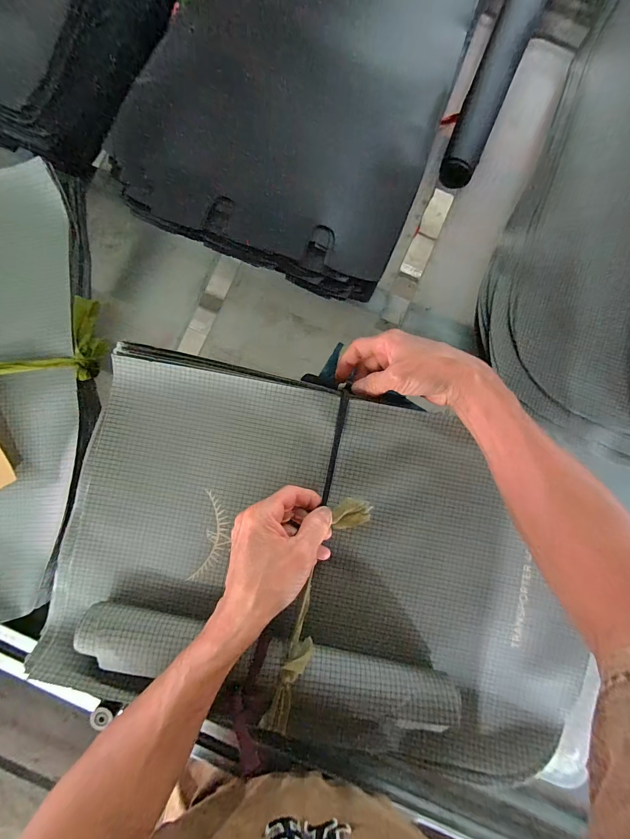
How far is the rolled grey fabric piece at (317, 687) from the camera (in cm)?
30.4
